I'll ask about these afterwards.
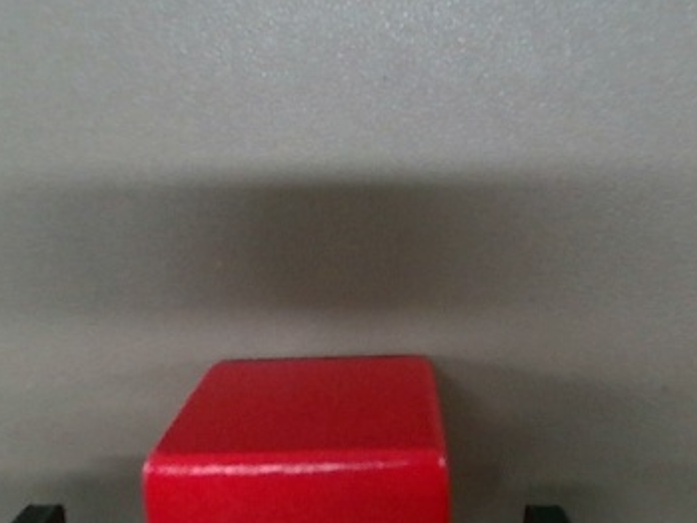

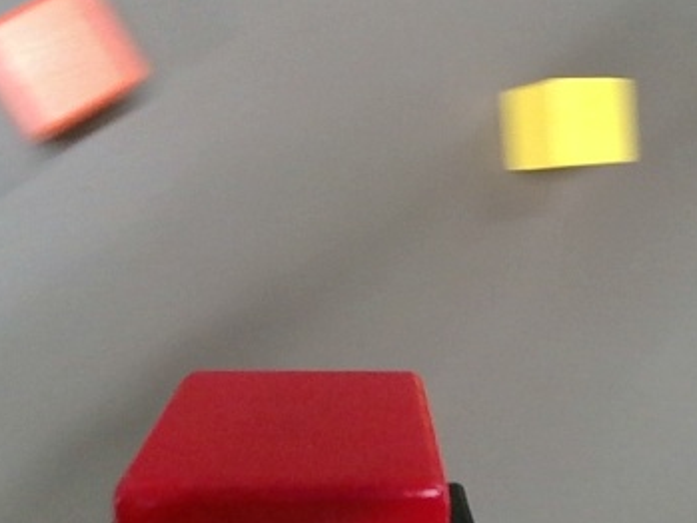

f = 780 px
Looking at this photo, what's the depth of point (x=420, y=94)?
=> Roughly 44.4 centimeters
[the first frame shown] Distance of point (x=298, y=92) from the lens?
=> Roughly 15.1 centimeters
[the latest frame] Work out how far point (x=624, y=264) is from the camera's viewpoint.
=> Roughly 50.7 centimeters
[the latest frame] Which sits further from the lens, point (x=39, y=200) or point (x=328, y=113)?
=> Point (x=328, y=113)
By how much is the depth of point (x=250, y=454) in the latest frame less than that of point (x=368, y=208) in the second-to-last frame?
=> 3.8 centimeters
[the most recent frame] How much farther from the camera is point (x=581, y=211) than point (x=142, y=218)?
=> Roughly 10.7 centimeters
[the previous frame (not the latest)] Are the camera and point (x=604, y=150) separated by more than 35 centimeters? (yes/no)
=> No
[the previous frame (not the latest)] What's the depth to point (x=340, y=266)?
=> Roughly 15.7 centimeters
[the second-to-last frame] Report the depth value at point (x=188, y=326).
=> Roughly 16.2 centimeters
